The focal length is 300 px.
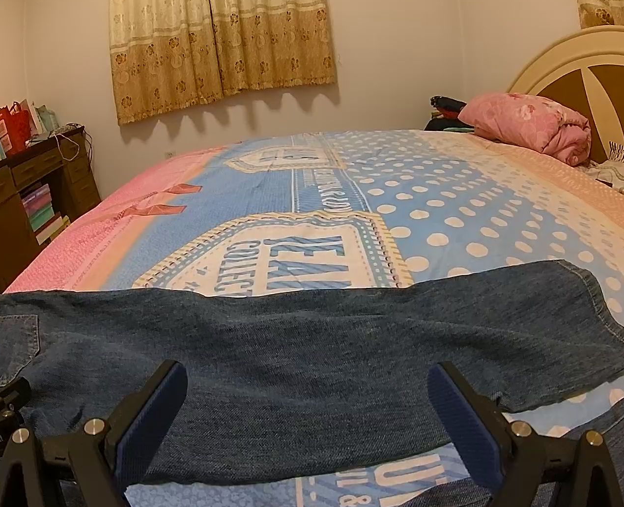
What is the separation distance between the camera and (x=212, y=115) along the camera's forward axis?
1798 mm

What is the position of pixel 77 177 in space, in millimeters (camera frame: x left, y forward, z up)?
(1620, 1578, 571)

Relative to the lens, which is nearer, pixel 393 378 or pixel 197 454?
pixel 197 454

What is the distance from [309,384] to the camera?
0.215 m

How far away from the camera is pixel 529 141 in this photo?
853mm

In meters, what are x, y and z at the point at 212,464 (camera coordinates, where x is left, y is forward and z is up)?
(0.065, 0.151, -0.134)

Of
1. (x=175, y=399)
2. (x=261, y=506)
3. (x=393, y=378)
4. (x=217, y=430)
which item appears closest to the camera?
(x=175, y=399)

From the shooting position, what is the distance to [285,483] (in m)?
0.146

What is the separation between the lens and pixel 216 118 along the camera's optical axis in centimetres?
181.8

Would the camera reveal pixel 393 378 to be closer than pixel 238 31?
Yes

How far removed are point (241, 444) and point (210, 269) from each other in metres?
0.236

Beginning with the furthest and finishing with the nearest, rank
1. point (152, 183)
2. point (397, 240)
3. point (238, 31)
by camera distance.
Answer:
point (238, 31) → point (152, 183) → point (397, 240)

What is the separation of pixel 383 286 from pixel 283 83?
5.889ft

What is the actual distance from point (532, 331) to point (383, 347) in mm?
156

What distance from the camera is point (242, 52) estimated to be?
1543 mm

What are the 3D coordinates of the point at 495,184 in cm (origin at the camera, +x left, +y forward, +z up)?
(-43.0, 60.2, 17.1)

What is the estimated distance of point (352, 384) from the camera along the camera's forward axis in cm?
21.3

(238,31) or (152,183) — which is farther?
(238,31)

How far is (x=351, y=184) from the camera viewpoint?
1.914ft

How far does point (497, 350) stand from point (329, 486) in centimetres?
17.6

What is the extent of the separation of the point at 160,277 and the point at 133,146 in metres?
1.993

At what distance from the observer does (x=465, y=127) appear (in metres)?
1.414

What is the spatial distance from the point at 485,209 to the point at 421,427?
1.394 ft
